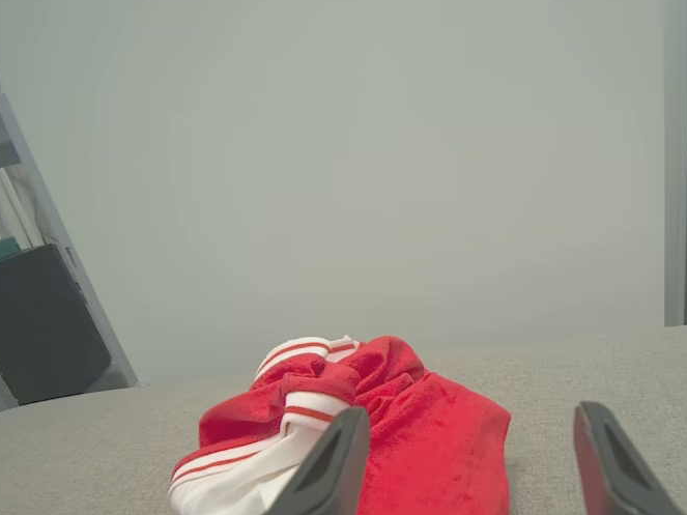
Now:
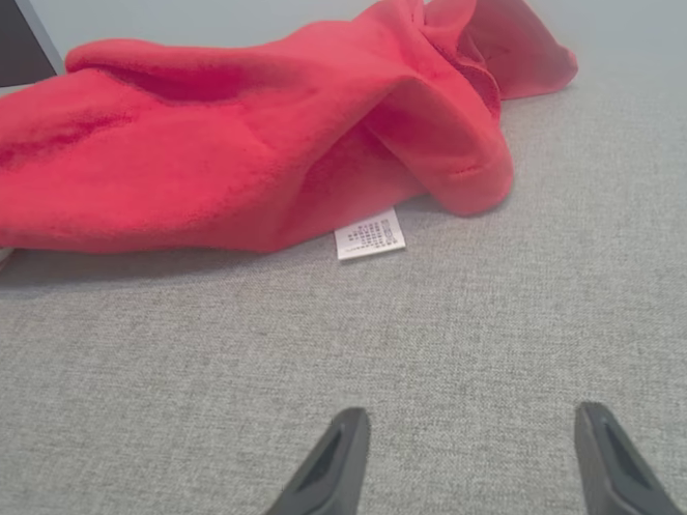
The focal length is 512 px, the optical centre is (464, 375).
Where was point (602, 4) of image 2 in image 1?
[547, 291]
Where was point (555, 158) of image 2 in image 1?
[522, 440]
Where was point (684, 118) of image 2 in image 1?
[605, 400]
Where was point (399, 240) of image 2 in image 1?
out of view
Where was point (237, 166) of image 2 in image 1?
hidden
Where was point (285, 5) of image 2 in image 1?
[311, 310]
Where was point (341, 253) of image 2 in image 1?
out of view
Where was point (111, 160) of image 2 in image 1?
hidden
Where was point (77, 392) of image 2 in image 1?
out of view
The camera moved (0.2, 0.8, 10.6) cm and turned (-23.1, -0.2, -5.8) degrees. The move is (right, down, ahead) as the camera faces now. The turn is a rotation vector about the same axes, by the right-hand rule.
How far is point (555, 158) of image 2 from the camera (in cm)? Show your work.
Match in image 1: (522, 440)
Lens distortion: small
Without the rotation = (522, 440) rotated by (23.1, 0.2, 5.8) degrees = (529, 236)
Disparity in y = 236 - 158 = 78 px
Pixels from centre = 236 - 375 = -139 px
Depth = (focal length * move down - pixels from centre * move ahead) / disparity = (512 * 0.8 - (-139) * 10.6) / 78 = (409.6 - (-1473.4)) / 78 = 1883 / 78 = 24.1 cm
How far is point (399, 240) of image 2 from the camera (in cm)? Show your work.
Match in image 1: out of view, so can't triangulate
Depth by eye ≈ 19.7 cm
